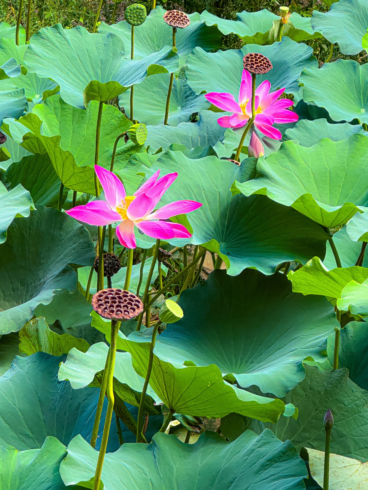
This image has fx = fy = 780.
1. Not the length, the width: how wide is the pink lotus petal near <94, 215>? (in meters) Reply in plain English.
I'd say 0.05 metres.
2. Tell me the distance from the viewpoint to the lotus leaf near <90, 63>. (in meters) Reply in plain English.
The depth is 2.35 metres.
3. Is it the teal lotus leaf near <238, 335> or the lotus stem near <145, 383> that's closer to the camera? Reply in plain English.
The lotus stem, I think.
4. What's your best estimate of how long the open pink lotus bloom near <136, 209> is? (in meters) Reply in plain English.
around 0.26 metres
